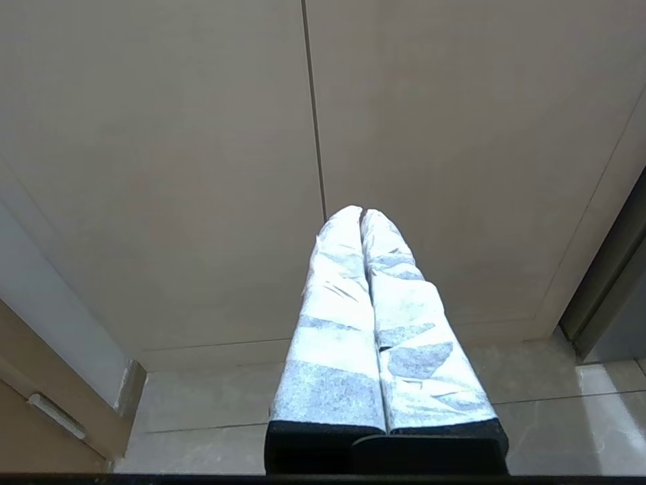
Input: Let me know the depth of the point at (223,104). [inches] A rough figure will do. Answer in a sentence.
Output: From the lens, the point at (223,104) is about 22 inches away.
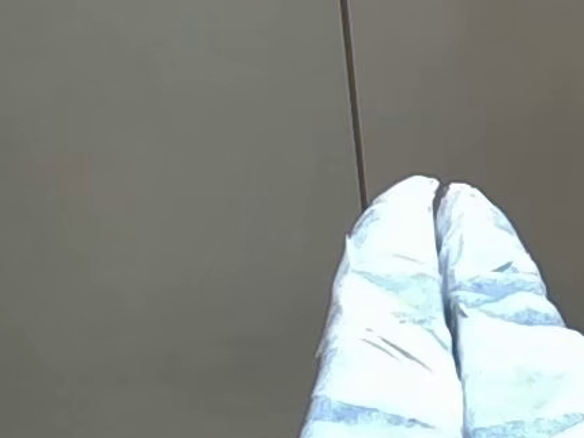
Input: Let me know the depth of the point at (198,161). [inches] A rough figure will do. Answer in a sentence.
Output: From the lens, the point at (198,161) is about 27 inches away.
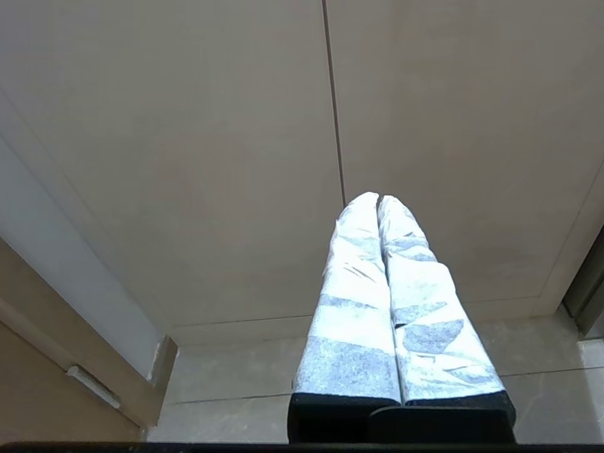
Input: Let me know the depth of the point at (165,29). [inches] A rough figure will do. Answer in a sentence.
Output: From the lens, the point at (165,29) is about 20 inches away.
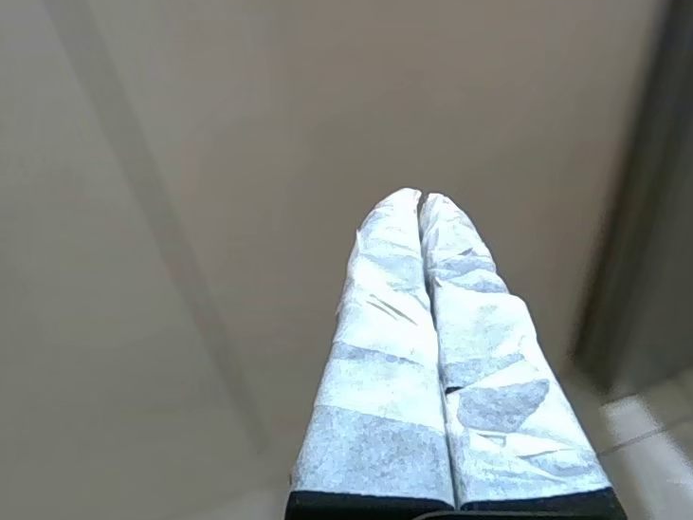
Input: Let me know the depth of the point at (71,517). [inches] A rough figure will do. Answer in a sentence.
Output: From the lens, the point at (71,517) is about 33 inches away.
